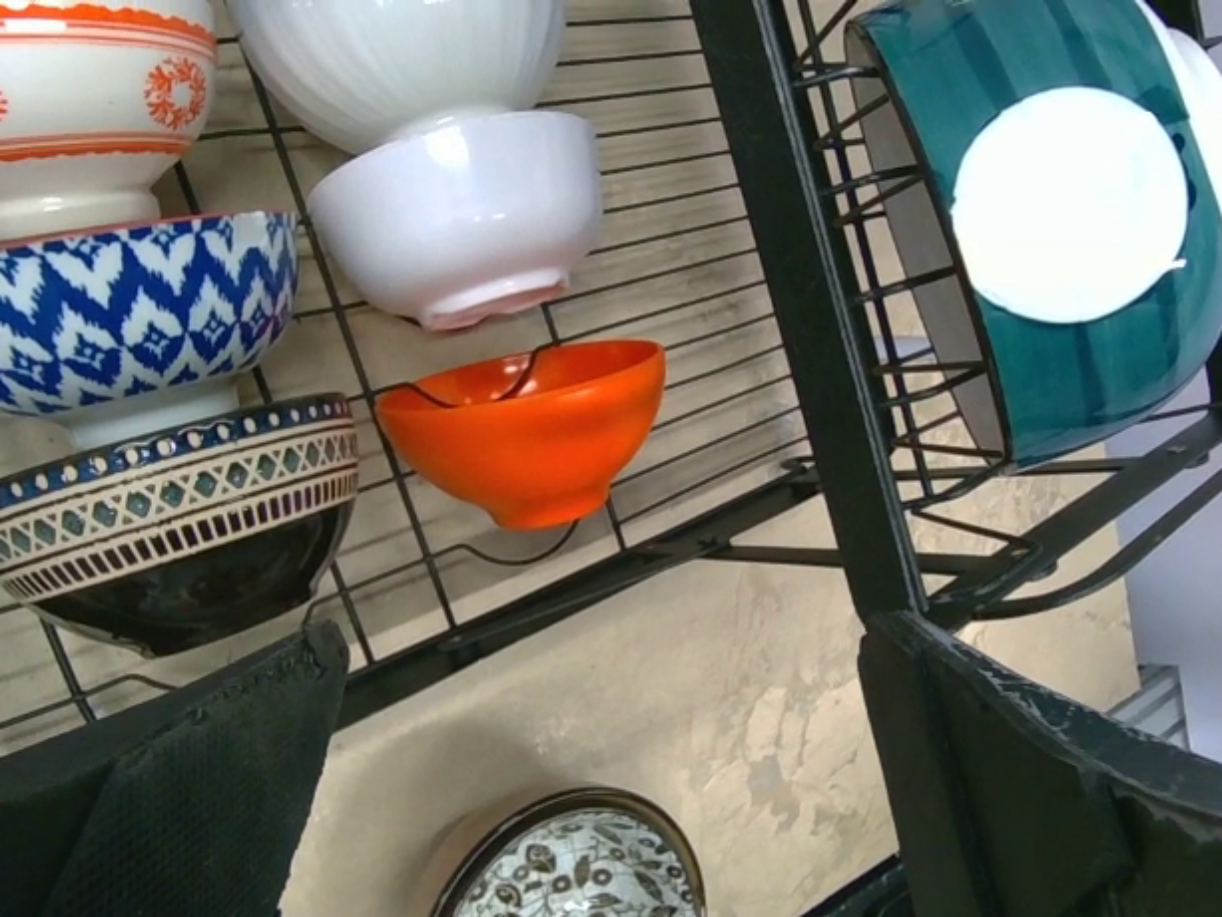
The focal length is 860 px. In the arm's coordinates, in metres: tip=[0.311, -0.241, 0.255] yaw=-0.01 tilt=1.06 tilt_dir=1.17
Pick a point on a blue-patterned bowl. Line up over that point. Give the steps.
Blue-patterned bowl: pixel (94, 329)
Spot straight below the gripper: (309, 602)
Offset right in the picture ≈ -0.080 m
Offset up in the picture ≈ 0.071 m
Picture right, in the arm's axes = (cos(yaw), sin(yaw)) = (cos(-0.01), sin(-0.01)) = (1.000, -0.010)
Picture up, in the arm's axes = (-sin(yaw), cos(yaw)) = (0.010, 1.000)
Move = offset right × picture right + offset up × picture up = -0.080 × (1.000, -0.010) + 0.071 × (0.010, 1.000) = (-0.079, 0.072) m
Goal = tip + move = (0.311, -0.241) + (-0.079, 0.072) = (0.232, -0.169) m
Length of the move = √((-0.079)² + 0.072²) = 0.107 m
Lined up before the move (within 0.02 m)? 0.107 ≥ 0.02, so no
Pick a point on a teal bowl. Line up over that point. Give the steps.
Teal bowl: pixel (1075, 208)
Spot straight below the gripper: (309, 602)
Offset right in the picture ≈ 0.069 m
Offset up in the picture ≈ 0.077 m
Picture right, in the arm's axes = (cos(yaw), sin(yaw)) = (cos(-0.01), sin(-0.01)) = (1.000, -0.010)
Picture up, in the arm's axes = (-sin(yaw), cos(yaw)) = (0.010, 1.000)
Move = offset right × picture right + offset up × picture up = 0.069 × (1.000, -0.010) + 0.077 × (0.010, 1.000) = (0.070, 0.076) m
Goal = tip + move = (0.311, -0.241) + (0.070, 0.076) = (0.381, -0.165) m
Length of the move = √(0.070² + 0.076²) = 0.103 m
Lined up before the move (within 0.02 m)? 0.103 ≥ 0.02, so no
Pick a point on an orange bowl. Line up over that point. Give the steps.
Orange bowl: pixel (529, 447)
Spot straight below the gripper: (309, 602)
Offset right in the picture ≈ 0.047 m
Offset up in the picture ≈ 0.054 m
Picture right, in the arm's axes = (cos(yaw), sin(yaw)) = (cos(-0.01), sin(-0.01)) = (1.000, -0.010)
Picture up, in the arm's axes = (-sin(yaw), cos(yaw)) = (0.010, 1.000)
Move = offset right × picture right + offset up × picture up = 0.047 × (1.000, -0.010) + 0.054 × (0.010, 1.000) = (0.048, 0.054) m
Goal = tip + move = (0.311, -0.241) + (0.048, 0.054) = (0.359, -0.187) m
Length of the move = √(0.048² + 0.054²) = 0.072 m
Lined up before the move (within 0.02 m)? 0.072 ≥ 0.02, so no
